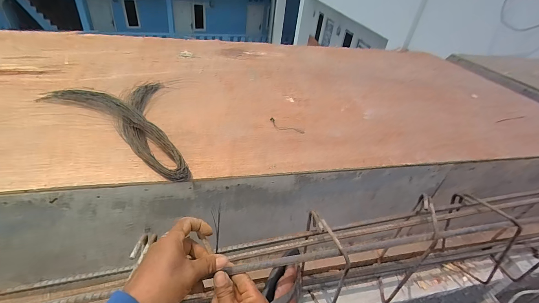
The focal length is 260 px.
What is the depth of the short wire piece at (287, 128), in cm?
65.5
